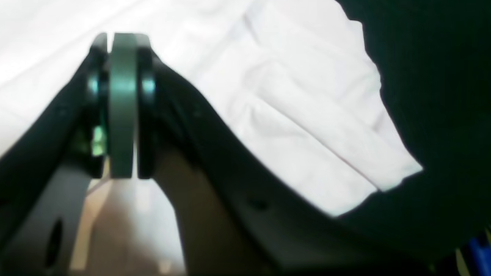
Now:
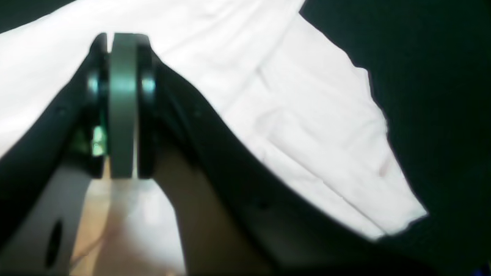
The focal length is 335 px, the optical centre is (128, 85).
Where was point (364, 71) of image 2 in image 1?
[359, 24]
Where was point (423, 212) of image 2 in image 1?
[418, 167]
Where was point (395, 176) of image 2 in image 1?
[389, 131]
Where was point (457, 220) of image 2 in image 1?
[452, 178]
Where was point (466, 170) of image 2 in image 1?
[462, 126]
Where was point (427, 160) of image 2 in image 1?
[422, 116]
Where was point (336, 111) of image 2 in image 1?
[329, 64]
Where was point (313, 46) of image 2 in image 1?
out of view
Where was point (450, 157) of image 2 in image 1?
[446, 113]
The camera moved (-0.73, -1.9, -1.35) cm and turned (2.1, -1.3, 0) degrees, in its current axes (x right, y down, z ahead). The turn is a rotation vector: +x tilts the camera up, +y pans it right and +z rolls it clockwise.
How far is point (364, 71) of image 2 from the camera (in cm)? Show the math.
Match in image 1: (359, 24)
Lens distortion: small
With the camera's turn undone = (359, 24) rotated by (-2.1, 1.3, 0) degrees = (369, 36)
Shift in y = 36 - 71 = -35 px
Pixels from centre = 36 - 85 = -49 px
Depth = (focal length * move down - pixels from centre * move ahead) / shift = (335 * (-1.9) - (-49) * (-1.35)) / (-35) = (-636.5 - 66.15) / (-35) = -702.65 / (-35) = 20.1 cm
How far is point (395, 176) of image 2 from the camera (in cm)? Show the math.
Match in image 1: (389, 131)
Lens distortion: small
With the camera's turn undone = (389, 131) rotated by (-2.1, 1.3, 0) degrees = (403, 145)
Shift in y = 145 - 176 = -31 px
Pixels from centre = 145 - 85 = 60 px
Depth = (focal length * move down - pixels from centre * move ahead) / shift = (335 * (-1.9) - 60 * (-1.35)) / (-31) = (-636.5 - (-81)) / (-31) = -555.5 / (-31) = 17.9 cm
